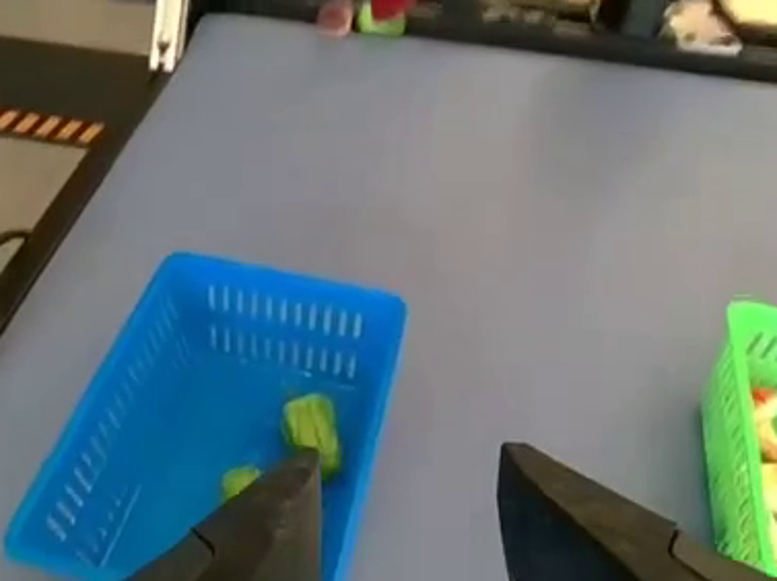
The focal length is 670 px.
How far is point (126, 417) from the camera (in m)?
0.278
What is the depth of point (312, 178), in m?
0.443
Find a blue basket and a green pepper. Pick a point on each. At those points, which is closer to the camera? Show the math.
Blue basket: at (244, 336), depth: about 32.8 cm
Green pepper: at (308, 413), depth: about 29.5 cm
Depths: 29.5 < 32.8
Closer: green pepper
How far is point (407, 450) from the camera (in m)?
0.315
